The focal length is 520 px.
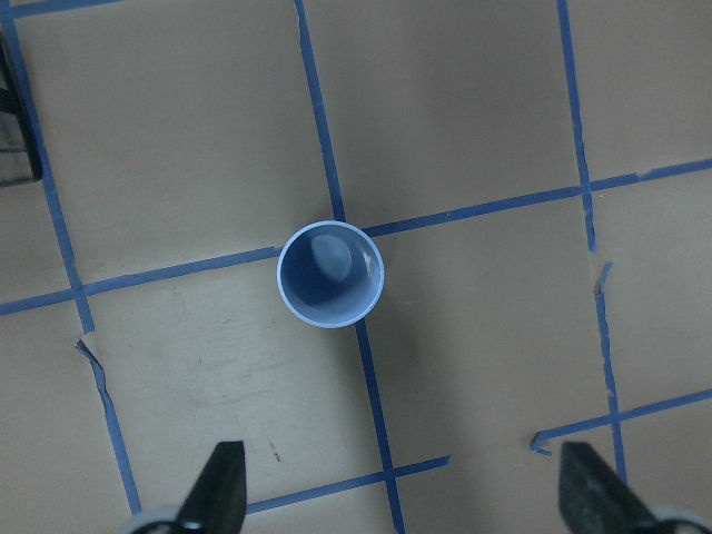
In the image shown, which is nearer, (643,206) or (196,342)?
(196,342)

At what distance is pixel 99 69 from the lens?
0.439 metres

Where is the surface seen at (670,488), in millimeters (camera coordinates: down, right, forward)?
(235, 332, 548)

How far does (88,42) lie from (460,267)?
38.2 centimetres

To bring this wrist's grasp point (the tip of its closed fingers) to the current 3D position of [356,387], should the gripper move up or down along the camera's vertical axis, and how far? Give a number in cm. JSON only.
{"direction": "down", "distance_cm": 5.7}

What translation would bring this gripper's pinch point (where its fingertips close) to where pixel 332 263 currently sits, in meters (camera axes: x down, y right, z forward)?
(-0.063, -0.038, 0.321)

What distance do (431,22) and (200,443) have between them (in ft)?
1.452

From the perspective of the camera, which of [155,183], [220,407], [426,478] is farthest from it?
[426,478]

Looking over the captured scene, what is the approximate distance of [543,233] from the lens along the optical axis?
0.500 meters

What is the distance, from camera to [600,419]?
529mm

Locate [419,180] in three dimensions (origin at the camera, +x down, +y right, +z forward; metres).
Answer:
(-0.082, 0.057, 0.481)

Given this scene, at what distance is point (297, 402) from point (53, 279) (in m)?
0.244

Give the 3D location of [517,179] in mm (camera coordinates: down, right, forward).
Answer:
(-85, 151, 491)

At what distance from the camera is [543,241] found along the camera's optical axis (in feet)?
1.644

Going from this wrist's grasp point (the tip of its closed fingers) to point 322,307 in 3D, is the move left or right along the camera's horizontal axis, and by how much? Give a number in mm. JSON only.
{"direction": "left", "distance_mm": 45}

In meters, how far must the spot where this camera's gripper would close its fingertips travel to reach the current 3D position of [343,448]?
0.363

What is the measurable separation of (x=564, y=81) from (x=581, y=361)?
27.3 centimetres

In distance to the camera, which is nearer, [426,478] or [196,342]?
[196,342]

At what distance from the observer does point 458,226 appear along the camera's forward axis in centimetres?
49.0

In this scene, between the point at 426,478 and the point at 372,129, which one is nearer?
the point at 372,129

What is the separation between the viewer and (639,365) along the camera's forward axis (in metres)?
0.528

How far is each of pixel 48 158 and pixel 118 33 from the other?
0.122 metres

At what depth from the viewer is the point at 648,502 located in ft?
1.794

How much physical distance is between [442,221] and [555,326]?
15.7 centimetres

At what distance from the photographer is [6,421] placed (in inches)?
18.18

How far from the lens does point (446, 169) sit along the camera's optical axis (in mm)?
483

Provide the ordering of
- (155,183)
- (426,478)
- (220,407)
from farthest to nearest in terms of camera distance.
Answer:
(426,478) → (220,407) → (155,183)
